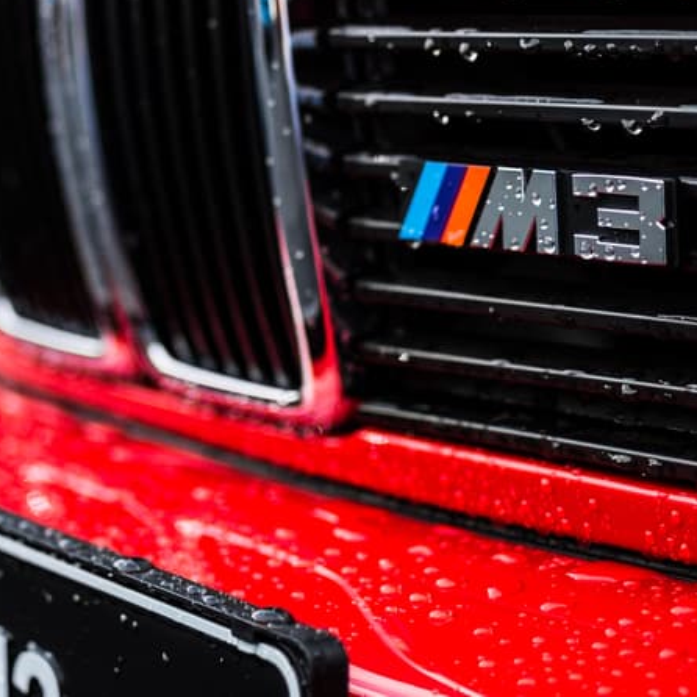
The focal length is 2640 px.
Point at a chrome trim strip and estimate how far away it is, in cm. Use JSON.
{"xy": [274, 128], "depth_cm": 91.3}
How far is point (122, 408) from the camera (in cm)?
104.7
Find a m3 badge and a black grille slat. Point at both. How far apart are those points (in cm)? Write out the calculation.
M3 badge: at (541, 211), depth: about 85.3 cm
Black grille slat: at (186, 146), depth: about 96.7 cm
Gap across the image: about 11.4 cm
Depth gap = 96.7 - 85.3 = 11.4 cm
Distance = sqrt(gap across the image^2 + depth gap^2) = sqrt(11.4^2 + 11.4^2) = 16.1 cm
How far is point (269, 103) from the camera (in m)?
0.911
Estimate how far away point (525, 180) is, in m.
0.855
